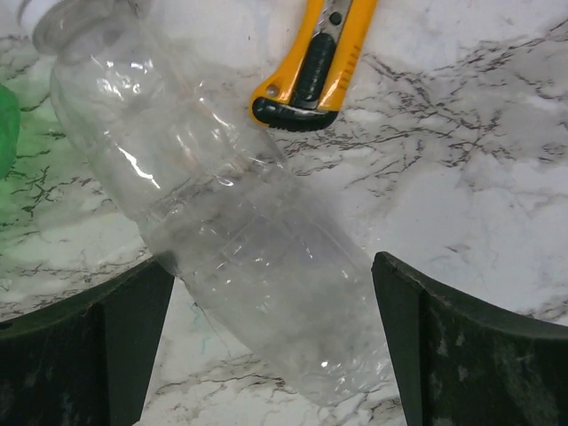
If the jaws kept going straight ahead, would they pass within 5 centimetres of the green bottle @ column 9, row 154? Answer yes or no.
No.
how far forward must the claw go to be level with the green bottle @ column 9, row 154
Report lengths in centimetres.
2.6 centimetres.
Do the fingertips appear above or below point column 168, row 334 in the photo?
Above.
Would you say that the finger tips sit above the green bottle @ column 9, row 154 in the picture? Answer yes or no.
No.
